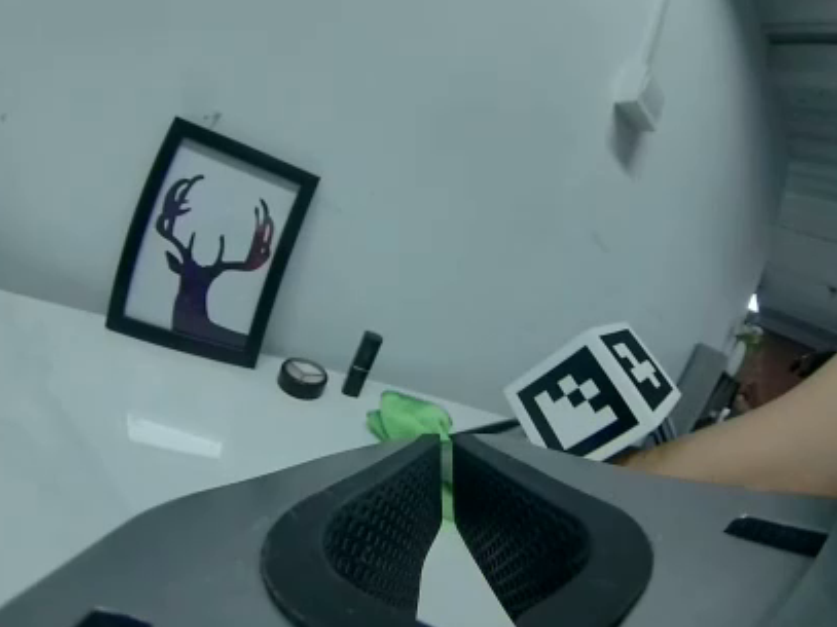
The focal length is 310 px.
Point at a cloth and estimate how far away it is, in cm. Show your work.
Pixel: (402, 416)
Opposite edges: (367, 416), (449, 416)
Apparent size = 449 - 367 = 82 px
Real size ≈ 8.0 cm
Depth = focal length × real size / apparent size = 310 × 8.0 / 82 = 30.2 cm
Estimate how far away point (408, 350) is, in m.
0.41
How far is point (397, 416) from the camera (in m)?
0.28
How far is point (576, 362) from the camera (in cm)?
17.1
